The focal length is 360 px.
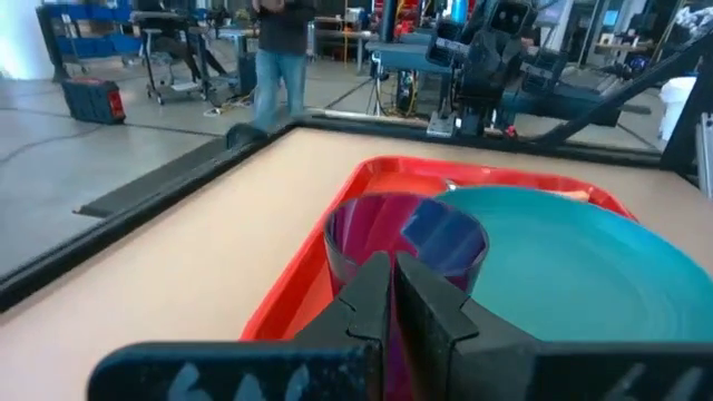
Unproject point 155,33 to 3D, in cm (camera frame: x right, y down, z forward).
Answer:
(-233.6, -194.6, 408.6)

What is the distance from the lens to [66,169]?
2.392m

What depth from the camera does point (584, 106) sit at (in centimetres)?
89.4

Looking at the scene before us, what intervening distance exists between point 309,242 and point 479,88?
47.7 centimetres

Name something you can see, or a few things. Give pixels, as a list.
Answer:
- person (280, 56)
- cup (407, 238)

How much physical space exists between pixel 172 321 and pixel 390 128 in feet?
2.006

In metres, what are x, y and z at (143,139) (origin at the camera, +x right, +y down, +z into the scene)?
(-1.766, -0.525, 2.921)

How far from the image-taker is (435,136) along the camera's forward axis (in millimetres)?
783

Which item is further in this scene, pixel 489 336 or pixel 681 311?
pixel 681 311

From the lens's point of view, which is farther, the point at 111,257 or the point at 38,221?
the point at 38,221

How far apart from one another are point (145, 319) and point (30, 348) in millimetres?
85

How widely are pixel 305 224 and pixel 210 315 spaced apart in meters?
0.180

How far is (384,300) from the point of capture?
0.073 metres

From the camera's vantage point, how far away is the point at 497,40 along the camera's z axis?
0.595 m

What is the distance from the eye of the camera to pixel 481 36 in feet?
1.928

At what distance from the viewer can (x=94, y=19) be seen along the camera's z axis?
405.4 cm

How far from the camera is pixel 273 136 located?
0.755 meters

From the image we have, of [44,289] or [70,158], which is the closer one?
[44,289]
